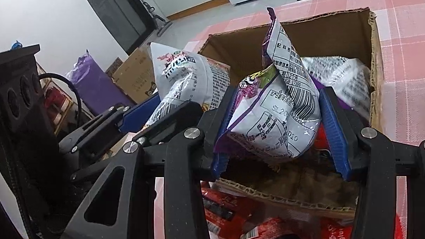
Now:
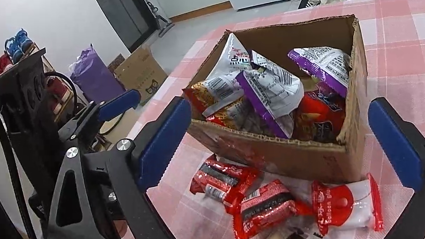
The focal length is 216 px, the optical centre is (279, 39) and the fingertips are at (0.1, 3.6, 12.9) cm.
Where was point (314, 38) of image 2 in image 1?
[323, 36]
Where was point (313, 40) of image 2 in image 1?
[321, 40]
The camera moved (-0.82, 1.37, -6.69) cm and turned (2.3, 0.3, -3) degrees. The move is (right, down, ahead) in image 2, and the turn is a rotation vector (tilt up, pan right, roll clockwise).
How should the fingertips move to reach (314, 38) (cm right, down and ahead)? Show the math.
Match in image 1: (323, 36)
Lens distortion: small
Corrected for the turn = (323, 36) rotated by (-2.3, -0.3, 3) degrees = (322, 47)
Parallax in y = 47 - 38 = 9 px, too small to triangulate
Estimated depth ≈ 31.5 cm
Right of the camera = (x - centre x) · depth / focal length = (314 - 279) · 31.5 / 216 = 5.1 cm
Down from the camera = (y - centre y) · depth / focal length = (38 - 39) · 31.5 / 216 = -0.1 cm
From the fingertips = (right, down, depth) - fingertips = (5.1, -0.1, 31.5) - (0.1, 3.6, 12.9) = (5.0, -3.7, 18.6) cm
Is that point where the fingertips would close? no
